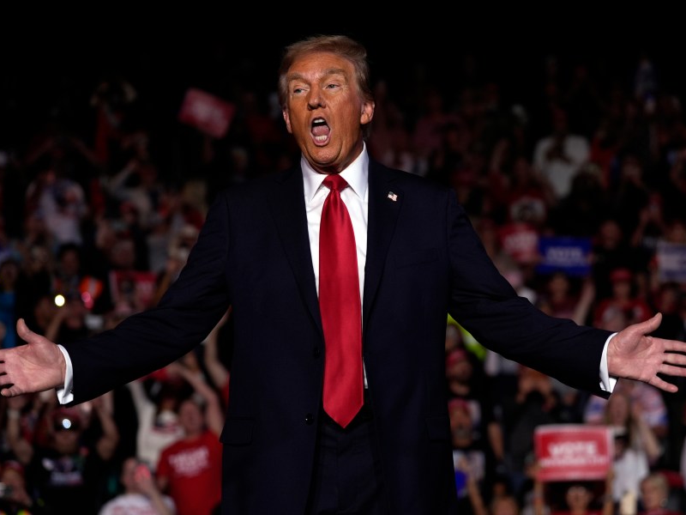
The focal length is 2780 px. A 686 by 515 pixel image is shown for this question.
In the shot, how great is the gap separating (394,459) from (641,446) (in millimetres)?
10544

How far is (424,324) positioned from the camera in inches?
236

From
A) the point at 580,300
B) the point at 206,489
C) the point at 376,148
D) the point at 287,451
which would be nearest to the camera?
the point at 287,451

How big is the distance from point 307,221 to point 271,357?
391 mm

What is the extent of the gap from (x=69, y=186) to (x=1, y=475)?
5.77 m

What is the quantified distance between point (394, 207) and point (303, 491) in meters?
0.77

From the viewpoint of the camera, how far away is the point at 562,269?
64.2 feet

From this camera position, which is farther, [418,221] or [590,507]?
[590,507]

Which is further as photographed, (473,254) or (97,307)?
(97,307)

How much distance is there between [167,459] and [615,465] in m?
2.59

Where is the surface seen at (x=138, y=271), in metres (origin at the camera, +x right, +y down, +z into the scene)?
(-1.39, 0.10, 18.94)

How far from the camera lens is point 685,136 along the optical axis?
22978mm

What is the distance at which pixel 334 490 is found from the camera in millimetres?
5785

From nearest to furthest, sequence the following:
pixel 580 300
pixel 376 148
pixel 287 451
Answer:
pixel 287 451, pixel 580 300, pixel 376 148

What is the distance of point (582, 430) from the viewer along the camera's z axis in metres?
15.3

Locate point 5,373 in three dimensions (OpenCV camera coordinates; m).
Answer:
(-0.70, 0.24, 5.79)

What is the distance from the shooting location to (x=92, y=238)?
63.2 ft

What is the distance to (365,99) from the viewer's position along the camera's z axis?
6347 millimetres

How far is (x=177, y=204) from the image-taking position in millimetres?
20294

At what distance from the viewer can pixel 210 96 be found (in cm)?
2217

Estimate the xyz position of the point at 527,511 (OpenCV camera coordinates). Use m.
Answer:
(1.05, 1.43, 15.73)

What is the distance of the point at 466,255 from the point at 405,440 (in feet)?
1.73
